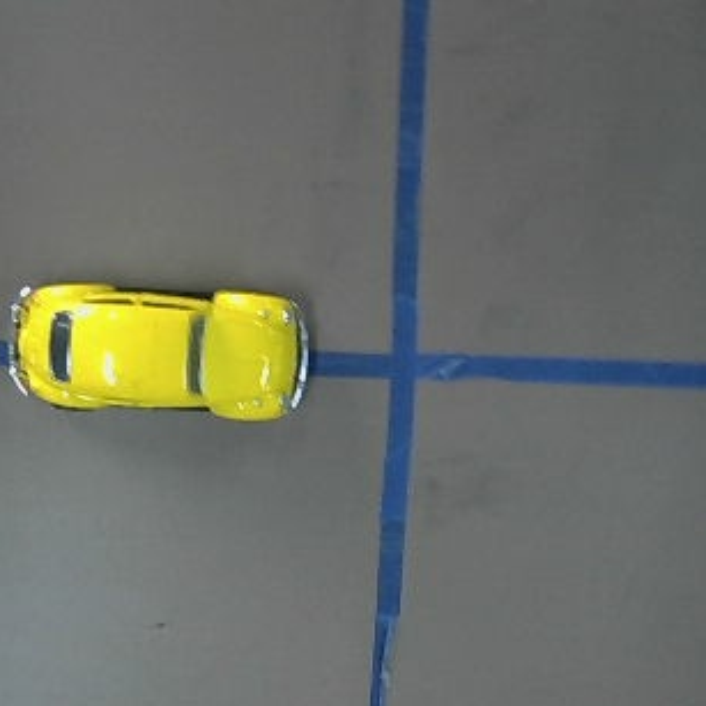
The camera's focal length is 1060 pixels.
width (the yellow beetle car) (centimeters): 4.4
